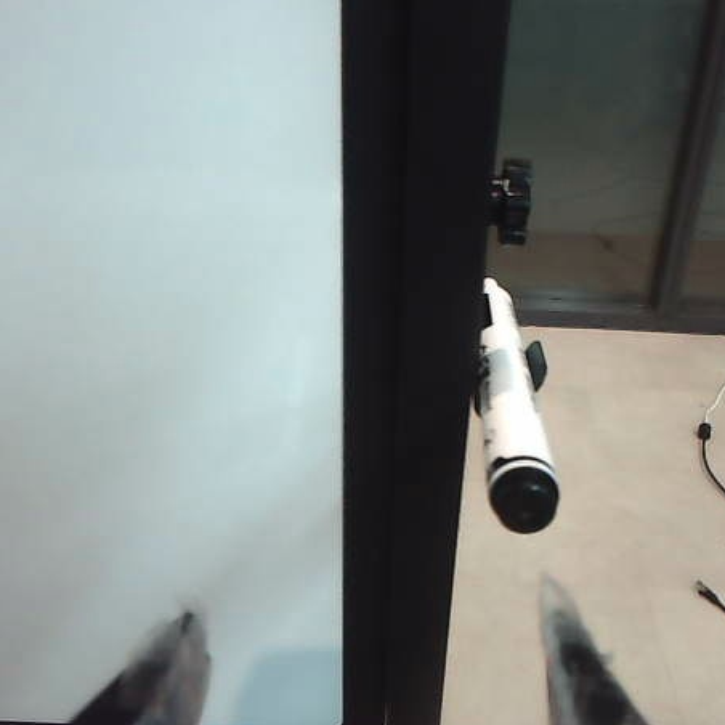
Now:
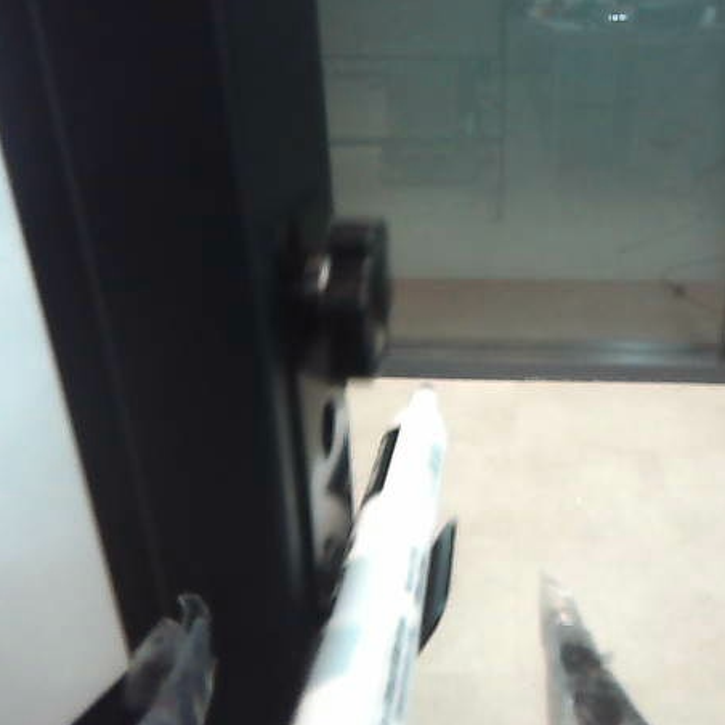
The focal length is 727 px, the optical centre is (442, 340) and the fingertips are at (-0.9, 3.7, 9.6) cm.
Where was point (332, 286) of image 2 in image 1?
[513, 191]
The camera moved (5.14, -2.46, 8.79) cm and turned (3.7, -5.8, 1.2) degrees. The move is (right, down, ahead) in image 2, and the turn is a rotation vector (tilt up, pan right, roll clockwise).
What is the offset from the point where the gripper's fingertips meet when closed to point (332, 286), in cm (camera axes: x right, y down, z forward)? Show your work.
In image 1: (513, 191)
Lens distortion: small
Corrected for the turn = (513, 191) rotated by (-3.7, 5.8, -1.2) degrees = (584, 235)
Parallax in x = 584 - 332 = 252 px
Pixels from centre = 584 - 442 = 142 px
Depth = (focal length × move right - pixels from centre × move ahead) / parallax = (727 × 5.14 - 142 × 8.79) / 252 = (3736.78 - 1248.18) / 252 = 2488.6 / 252 = 9.9 cm
Right of the camera = (x - centre x) × depth / focal length = (332 - 442) × 9.9 / 727 = -1.5 cm
Down from the camera = (y - centre y) × depth / focal length = (286 - 340) × 9.9 / 727 = -0.7 cm
From the fingertips = (right, down, depth) - fingertips = (-1.5, -0.7, 9.9) - (-0.9, 3.7, 9.6) = (-0.6, -4.4, 0.3) cm
Between the fingers? no
